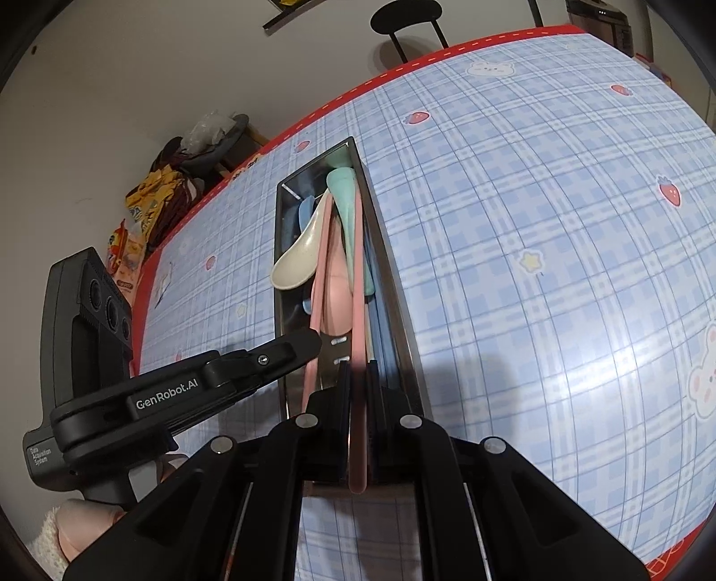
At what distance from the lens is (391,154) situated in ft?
0.827

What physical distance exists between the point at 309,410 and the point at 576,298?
0.161m

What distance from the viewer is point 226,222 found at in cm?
39.8

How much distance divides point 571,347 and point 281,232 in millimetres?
239

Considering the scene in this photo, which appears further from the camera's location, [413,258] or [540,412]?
[413,258]

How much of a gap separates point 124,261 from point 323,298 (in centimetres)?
83.4

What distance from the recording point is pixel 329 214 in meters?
0.224

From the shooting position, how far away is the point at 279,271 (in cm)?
20.4

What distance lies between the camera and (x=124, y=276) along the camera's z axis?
62.9cm

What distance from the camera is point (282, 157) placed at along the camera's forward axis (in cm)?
37.6

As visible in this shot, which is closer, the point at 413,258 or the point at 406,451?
the point at 406,451

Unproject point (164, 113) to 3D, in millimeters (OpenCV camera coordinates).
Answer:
(-861, -825, 796)

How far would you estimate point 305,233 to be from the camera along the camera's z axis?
222mm

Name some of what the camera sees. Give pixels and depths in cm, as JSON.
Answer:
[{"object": "tabletop", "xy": [537, 250], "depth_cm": 15.2}]

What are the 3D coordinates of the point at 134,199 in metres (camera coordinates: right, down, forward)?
(-0.865, -0.385, 0.764)

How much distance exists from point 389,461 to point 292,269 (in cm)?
16.4

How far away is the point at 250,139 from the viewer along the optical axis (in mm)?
976

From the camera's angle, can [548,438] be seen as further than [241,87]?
No
